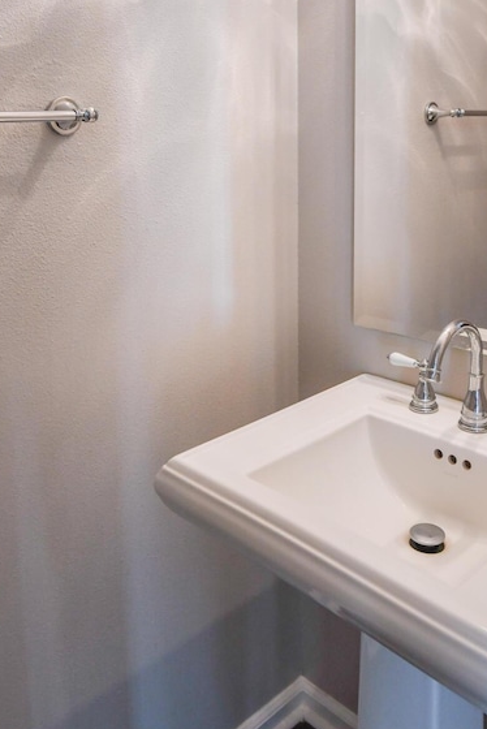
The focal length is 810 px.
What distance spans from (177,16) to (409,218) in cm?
52

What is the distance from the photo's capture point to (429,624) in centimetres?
84

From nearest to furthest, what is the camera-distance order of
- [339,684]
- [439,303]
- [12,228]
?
[12,228] < [439,303] < [339,684]

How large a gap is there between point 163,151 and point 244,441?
50cm

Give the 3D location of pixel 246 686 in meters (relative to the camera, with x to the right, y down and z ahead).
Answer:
(0.01, 0.71, 1.74)

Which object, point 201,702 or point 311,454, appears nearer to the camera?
point 311,454

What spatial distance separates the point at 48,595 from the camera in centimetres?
133

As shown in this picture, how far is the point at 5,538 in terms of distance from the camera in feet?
4.14

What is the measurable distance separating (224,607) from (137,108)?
3.21 ft

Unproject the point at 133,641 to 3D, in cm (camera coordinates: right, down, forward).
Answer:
(-20, 52, 147)

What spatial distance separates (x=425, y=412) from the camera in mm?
1356

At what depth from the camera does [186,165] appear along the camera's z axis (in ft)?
4.60

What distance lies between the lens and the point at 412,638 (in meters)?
0.85

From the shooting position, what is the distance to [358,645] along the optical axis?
5.64 feet

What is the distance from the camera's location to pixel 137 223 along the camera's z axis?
1.35m

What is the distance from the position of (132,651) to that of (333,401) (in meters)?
0.60

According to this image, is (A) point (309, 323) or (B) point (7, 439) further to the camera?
(A) point (309, 323)

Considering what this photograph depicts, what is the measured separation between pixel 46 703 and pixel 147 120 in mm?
991

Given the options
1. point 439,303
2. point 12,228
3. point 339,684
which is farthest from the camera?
point 339,684

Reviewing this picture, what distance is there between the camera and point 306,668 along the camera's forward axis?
1.86 m

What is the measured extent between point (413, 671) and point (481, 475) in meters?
0.32

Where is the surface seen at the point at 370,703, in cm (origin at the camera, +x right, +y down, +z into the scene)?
(21, 56, 130)
